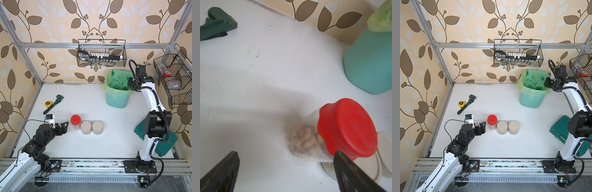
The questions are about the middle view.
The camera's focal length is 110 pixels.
Does the gap between the lens and the surface at x=232, y=29 exceed 100 mm? yes
Checking: how far is the surface at x=232, y=168 from my camera right now? Answer in mm. 80 mm
Give me the range from the camera to the red lid at x=347, y=127. Answer in mm. 123 mm
